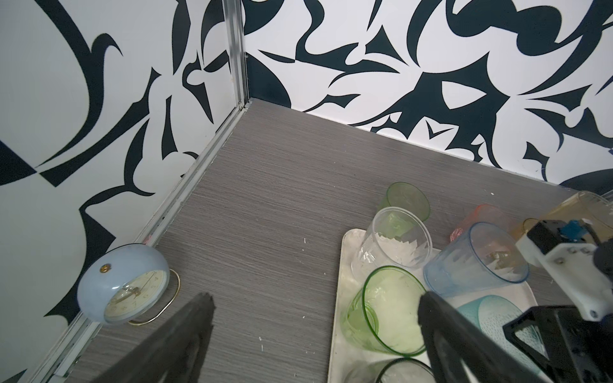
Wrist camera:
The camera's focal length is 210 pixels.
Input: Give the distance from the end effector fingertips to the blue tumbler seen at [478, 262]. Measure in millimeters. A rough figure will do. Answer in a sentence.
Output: The blue tumbler seen at [478, 262] sits 291 mm from the gripper's fingertips.
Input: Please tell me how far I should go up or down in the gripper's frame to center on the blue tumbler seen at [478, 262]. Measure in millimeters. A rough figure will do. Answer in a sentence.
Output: In gripper coordinates, the vertical correction needed to align with the blue tumbler seen at [478, 262] is 125 mm down.
